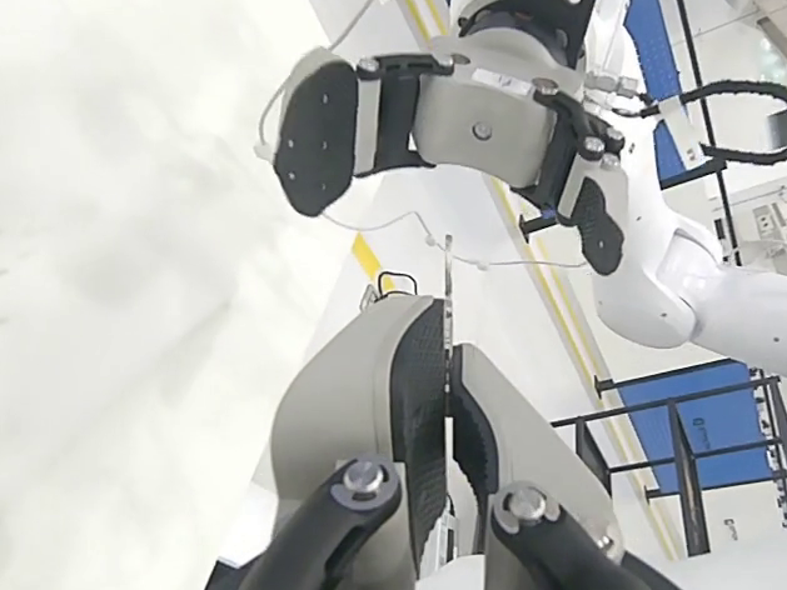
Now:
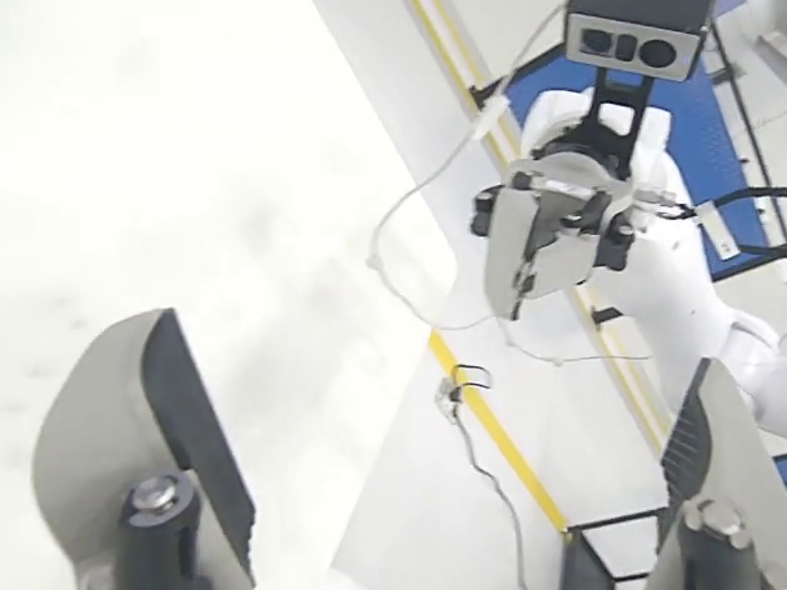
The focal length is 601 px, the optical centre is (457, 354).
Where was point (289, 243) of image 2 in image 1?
[189, 118]
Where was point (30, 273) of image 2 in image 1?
out of view
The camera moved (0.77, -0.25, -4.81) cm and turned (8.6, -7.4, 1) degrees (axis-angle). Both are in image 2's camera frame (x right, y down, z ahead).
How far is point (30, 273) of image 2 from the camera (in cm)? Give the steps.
Match in image 1: out of view, so can't triangulate
Estimated depth ≈ 28.8 cm
